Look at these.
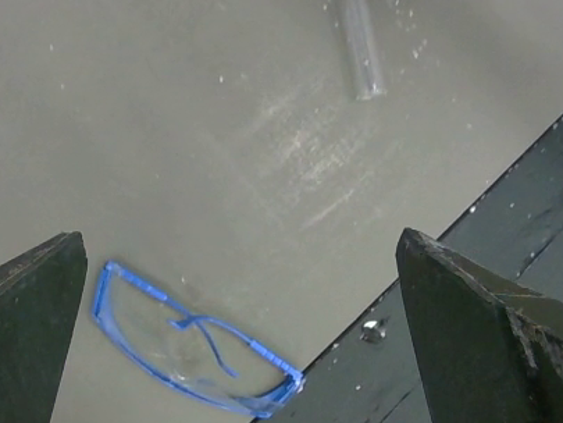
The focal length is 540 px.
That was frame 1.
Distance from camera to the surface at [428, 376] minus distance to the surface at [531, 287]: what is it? -30.0 centimetres.
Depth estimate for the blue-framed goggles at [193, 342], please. 36.5 centimetres.
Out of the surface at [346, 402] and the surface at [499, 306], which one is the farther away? The surface at [346, 402].
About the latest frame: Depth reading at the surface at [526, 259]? 43.1 centimetres.
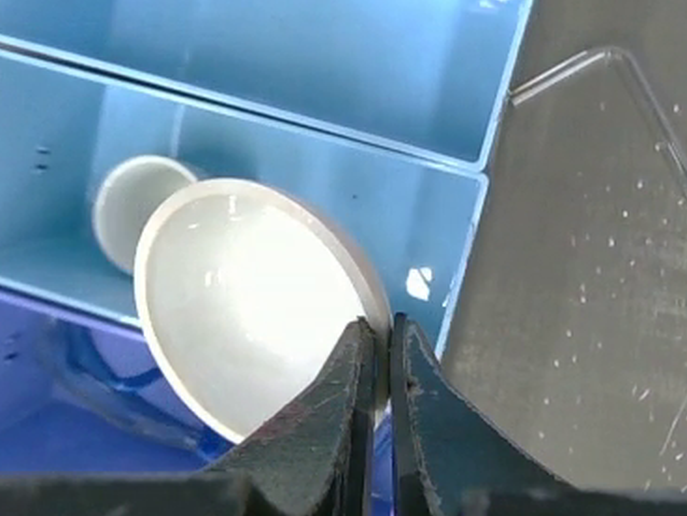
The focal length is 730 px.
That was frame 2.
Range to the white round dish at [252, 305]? 17.1 centimetres.
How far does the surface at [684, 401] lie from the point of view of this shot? 27.1 centimetres.
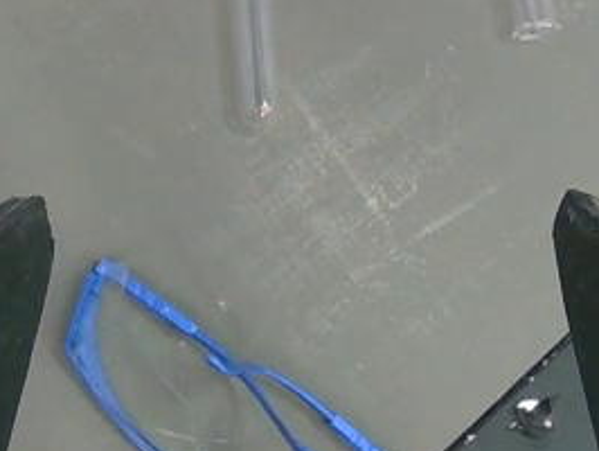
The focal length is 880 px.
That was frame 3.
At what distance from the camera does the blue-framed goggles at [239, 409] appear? 35.2 centimetres.
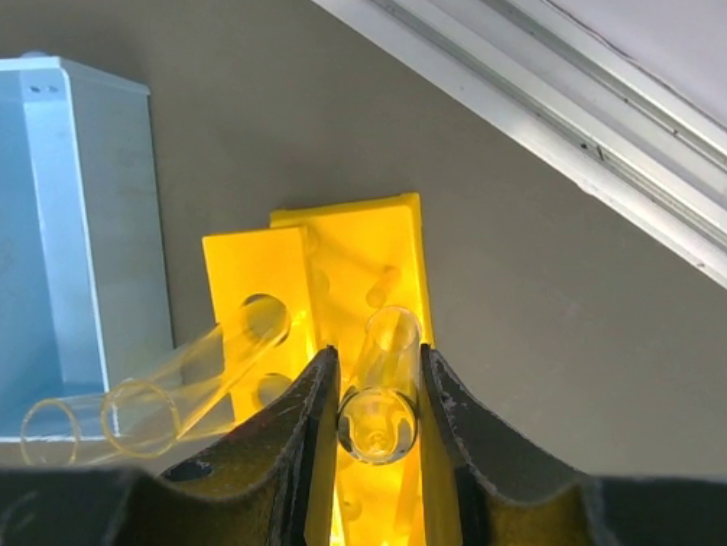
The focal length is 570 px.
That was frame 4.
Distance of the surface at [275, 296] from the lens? 21.8 centimetres.
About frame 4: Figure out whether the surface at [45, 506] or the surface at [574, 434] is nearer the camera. The surface at [45, 506].
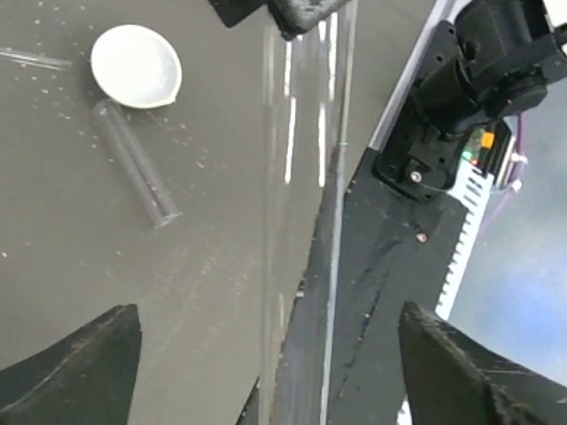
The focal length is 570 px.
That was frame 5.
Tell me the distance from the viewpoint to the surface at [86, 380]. 10.5 centimetres.
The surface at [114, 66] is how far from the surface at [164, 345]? 20.3 centimetres.
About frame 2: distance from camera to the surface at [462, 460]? 8.0 centimetres.
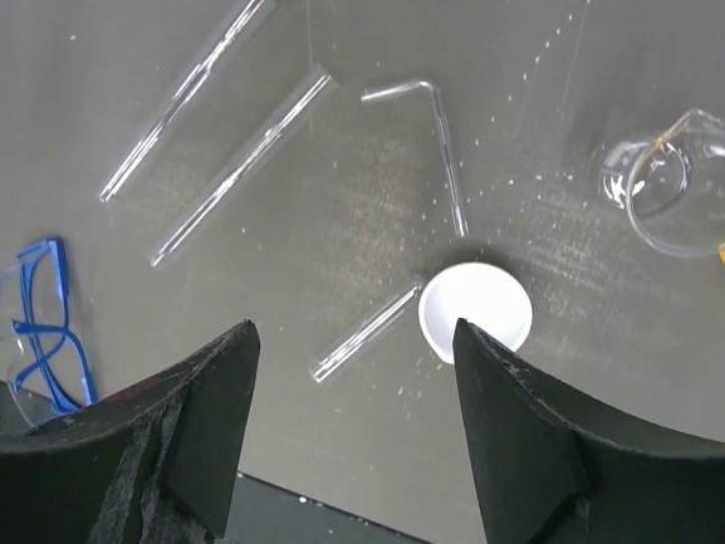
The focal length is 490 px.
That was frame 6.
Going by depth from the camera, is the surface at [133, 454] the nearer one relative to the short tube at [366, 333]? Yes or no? Yes.
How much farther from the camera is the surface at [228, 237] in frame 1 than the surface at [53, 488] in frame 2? 34.0 centimetres.
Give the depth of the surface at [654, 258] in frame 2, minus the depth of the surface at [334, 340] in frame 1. -12.5 centimetres.
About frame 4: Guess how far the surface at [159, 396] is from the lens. 12.9 centimetres.
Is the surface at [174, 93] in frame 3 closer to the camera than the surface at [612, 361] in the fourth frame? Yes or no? No.
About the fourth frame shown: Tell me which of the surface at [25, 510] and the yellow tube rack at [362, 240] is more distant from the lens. The yellow tube rack at [362, 240].
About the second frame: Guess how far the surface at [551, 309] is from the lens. 27.8 centimetres.
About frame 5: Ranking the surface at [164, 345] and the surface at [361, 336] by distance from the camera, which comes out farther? The surface at [361, 336].
